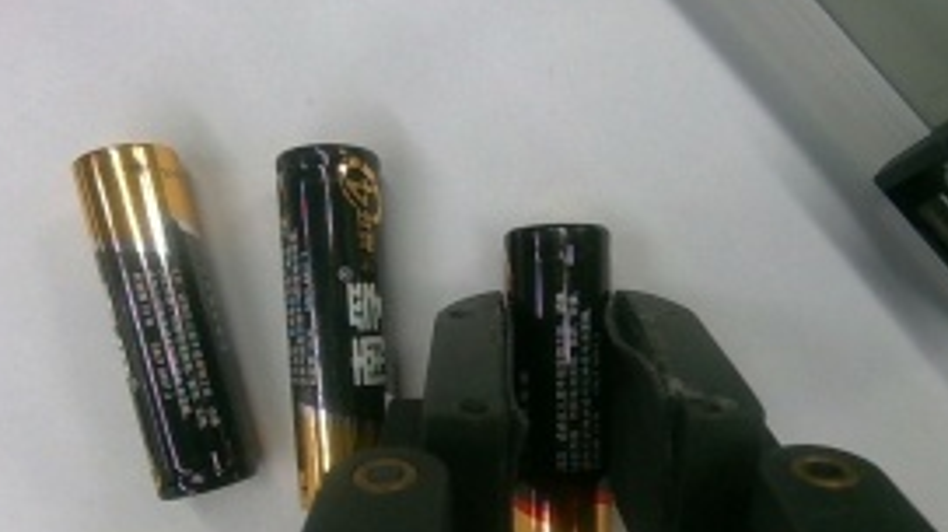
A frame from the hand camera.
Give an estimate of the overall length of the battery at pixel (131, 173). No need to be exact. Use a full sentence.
The physical length of the battery at pixel (131, 173) comes to roughly 5 cm.
